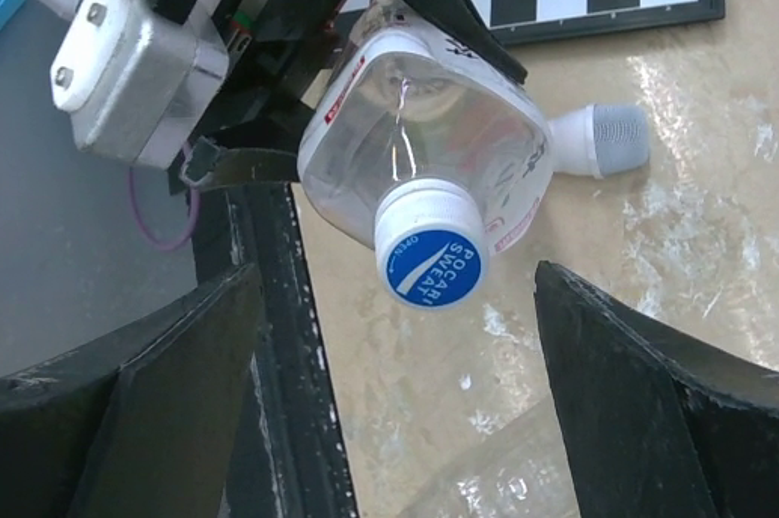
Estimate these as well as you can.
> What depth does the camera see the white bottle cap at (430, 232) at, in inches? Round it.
It's about 6 in away.
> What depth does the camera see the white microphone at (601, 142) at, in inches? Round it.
It's about 15 in away.
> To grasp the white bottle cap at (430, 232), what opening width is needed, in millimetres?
29 mm or so.
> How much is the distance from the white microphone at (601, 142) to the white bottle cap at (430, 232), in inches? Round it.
I'd say 10 in.
